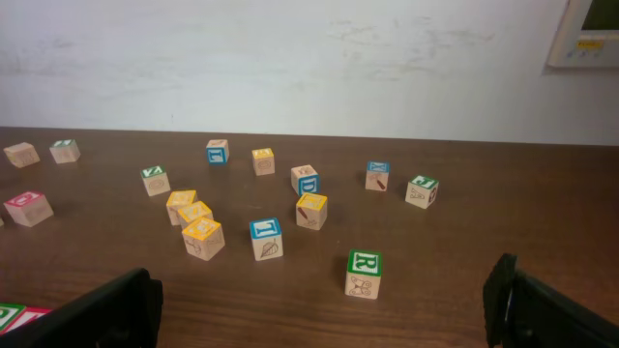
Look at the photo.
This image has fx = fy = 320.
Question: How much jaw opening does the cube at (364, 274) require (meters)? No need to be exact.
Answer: 0.03m

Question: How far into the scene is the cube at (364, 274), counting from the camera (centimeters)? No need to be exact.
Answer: 28cm

